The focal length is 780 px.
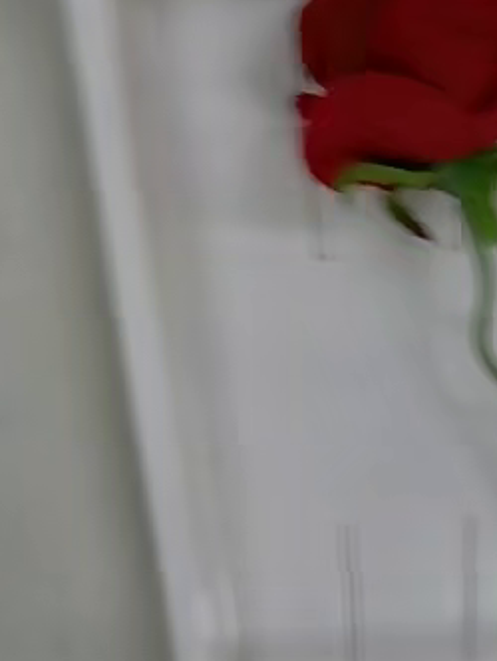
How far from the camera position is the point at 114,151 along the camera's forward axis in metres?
0.259

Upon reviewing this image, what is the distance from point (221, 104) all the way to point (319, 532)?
0.542 feet

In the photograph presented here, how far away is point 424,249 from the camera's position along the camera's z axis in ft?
0.927

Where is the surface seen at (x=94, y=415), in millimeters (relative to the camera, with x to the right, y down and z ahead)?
(-61, 35, 316)

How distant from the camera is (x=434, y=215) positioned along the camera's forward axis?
0.280 m

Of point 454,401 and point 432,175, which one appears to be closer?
point 432,175

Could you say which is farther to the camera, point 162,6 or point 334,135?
point 162,6

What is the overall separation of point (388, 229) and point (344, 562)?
0.134 meters

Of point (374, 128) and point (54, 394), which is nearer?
point (374, 128)

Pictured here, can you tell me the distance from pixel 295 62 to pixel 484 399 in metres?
0.137

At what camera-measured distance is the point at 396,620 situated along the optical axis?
31.2 cm

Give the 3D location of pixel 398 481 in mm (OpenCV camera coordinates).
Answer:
(59, 60, 301)

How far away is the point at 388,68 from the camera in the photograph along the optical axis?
0.219 metres

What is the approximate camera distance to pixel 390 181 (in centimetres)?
23.8

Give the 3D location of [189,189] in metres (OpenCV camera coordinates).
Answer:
(-0.020, -0.049, 0.290)

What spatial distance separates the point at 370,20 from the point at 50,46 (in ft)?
0.403

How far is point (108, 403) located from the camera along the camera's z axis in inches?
12.39

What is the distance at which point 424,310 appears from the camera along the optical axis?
287 mm

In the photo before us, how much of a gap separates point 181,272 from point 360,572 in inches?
5.49

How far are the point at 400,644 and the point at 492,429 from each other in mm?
102

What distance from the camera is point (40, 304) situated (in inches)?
12.21
